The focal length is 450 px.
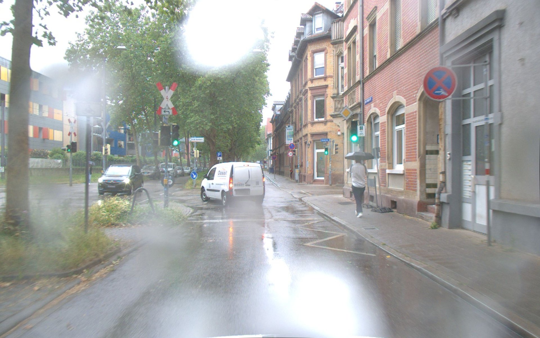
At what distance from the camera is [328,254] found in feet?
27.0

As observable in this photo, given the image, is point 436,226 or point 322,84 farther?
point 322,84

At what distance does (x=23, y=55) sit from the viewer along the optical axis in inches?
288

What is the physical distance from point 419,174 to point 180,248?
22.8 feet

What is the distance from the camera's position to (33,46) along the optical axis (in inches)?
296

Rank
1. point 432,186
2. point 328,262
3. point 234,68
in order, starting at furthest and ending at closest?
point 234,68 > point 432,186 > point 328,262

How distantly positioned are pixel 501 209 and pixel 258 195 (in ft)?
38.4

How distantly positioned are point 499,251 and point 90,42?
306 inches

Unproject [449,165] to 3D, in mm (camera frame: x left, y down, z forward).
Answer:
(-4076, -21, 10577)

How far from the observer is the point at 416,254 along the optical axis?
308 inches

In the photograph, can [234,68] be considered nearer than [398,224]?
No

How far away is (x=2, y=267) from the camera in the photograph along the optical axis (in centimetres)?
579

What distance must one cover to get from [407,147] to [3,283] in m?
10.9

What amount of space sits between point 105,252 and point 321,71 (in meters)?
36.6

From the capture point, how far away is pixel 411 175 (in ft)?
43.2

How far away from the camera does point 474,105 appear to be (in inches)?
384

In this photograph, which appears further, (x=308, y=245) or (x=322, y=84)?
(x=322, y=84)

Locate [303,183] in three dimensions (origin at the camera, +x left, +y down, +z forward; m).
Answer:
(-2.48, 1.36, 38.58)

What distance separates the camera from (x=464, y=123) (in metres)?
10.2

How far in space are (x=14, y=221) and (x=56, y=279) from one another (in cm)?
176

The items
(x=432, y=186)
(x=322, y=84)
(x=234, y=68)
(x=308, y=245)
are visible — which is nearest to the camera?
(x=308, y=245)

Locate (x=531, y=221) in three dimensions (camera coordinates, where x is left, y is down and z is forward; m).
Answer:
(-4.18, 0.85, 7.39)

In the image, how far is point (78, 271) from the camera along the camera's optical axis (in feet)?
20.5
